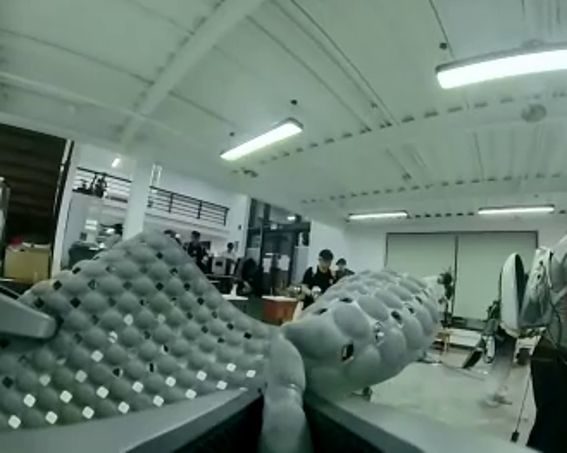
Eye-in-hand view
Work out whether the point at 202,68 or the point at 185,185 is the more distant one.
The more distant is the point at 185,185.
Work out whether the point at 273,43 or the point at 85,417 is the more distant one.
The more distant is the point at 273,43.
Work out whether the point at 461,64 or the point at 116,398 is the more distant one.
The more distant is the point at 461,64.
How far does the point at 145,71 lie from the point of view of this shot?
1.82m or so.
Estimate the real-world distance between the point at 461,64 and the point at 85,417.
I get 1.91m.
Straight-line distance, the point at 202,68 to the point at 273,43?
Around 0.58m, point to point.
